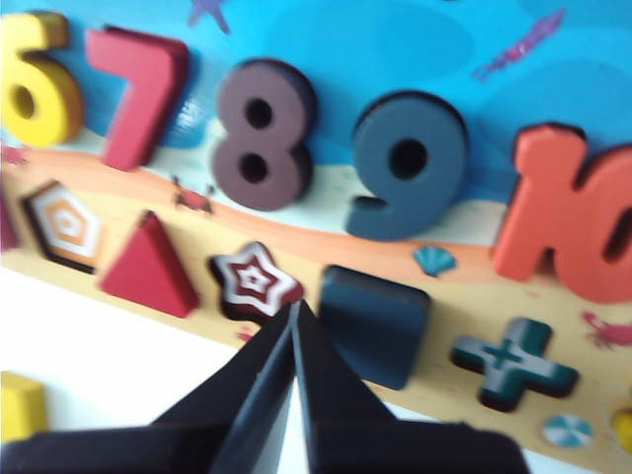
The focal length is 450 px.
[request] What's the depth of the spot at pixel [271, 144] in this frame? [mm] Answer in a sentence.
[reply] That's 120 mm.
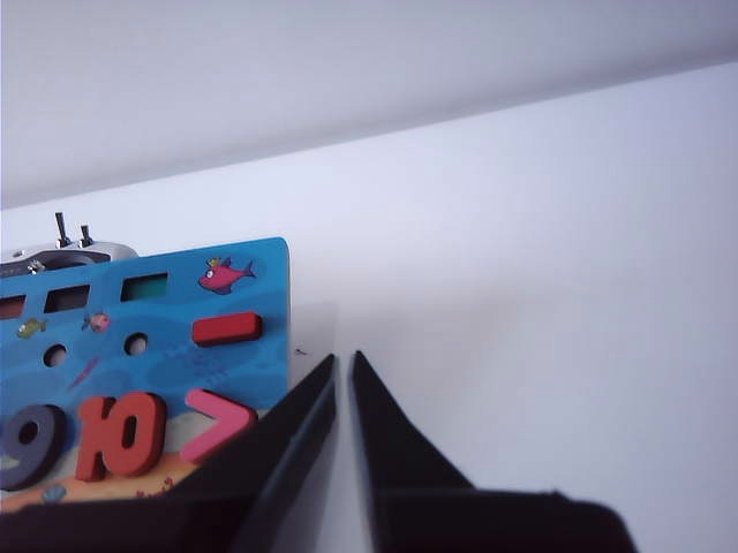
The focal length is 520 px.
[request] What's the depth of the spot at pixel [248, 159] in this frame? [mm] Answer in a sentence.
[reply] That's 569 mm.
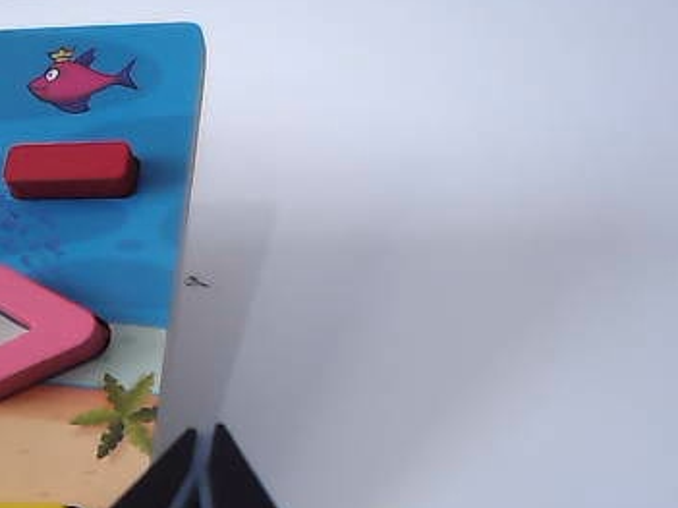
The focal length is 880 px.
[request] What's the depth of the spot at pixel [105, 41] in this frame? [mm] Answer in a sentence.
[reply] That's 251 mm.
